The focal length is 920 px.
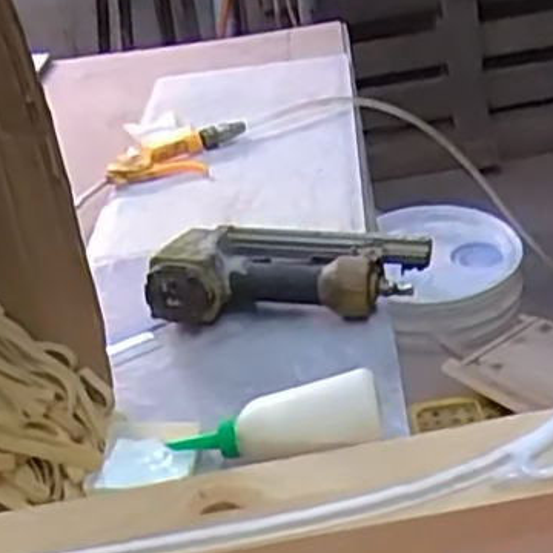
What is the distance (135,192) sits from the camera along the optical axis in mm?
1085

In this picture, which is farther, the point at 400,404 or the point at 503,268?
the point at 503,268

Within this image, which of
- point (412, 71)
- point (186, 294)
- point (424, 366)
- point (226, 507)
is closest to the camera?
point (226, 507)

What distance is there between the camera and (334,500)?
284 mm

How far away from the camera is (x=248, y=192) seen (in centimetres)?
105.5

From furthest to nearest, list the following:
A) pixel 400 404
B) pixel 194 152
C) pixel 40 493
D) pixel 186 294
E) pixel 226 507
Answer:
pixel 194 152
pixel 186 294
pixel 400 404
pixel 40 493
pixel 226 507

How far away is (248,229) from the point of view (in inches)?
35.40

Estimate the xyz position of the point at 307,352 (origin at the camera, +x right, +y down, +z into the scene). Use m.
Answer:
(0.026, 0.064, 0.770)

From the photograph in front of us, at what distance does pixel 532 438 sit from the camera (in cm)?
27.9

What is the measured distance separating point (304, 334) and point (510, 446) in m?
0.522

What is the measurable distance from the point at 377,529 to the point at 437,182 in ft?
7.409

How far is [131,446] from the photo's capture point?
667 mm

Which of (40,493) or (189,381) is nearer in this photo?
(40,493)

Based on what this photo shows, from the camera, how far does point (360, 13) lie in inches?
95.75

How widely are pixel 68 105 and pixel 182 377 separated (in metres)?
0.773

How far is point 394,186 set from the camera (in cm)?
240.9

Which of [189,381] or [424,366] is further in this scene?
[424,366]

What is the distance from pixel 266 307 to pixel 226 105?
1.822 ft

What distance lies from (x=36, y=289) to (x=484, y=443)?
1.646 ft

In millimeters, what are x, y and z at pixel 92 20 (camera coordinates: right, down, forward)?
(-512, -708, 2654)

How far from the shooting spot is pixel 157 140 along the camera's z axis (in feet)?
4.005

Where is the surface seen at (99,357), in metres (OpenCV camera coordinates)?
(-0.140, 0.064, 0.724)

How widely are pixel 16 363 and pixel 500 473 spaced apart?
47.8 centimetres
